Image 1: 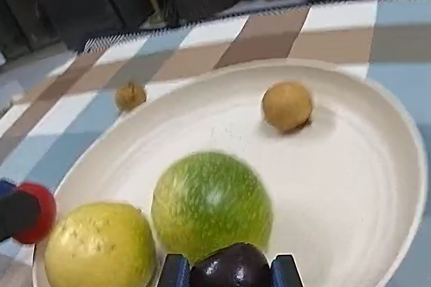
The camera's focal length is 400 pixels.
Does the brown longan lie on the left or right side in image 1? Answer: right
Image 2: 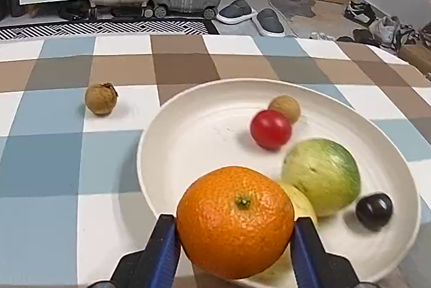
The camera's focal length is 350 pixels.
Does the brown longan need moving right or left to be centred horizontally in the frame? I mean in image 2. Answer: right
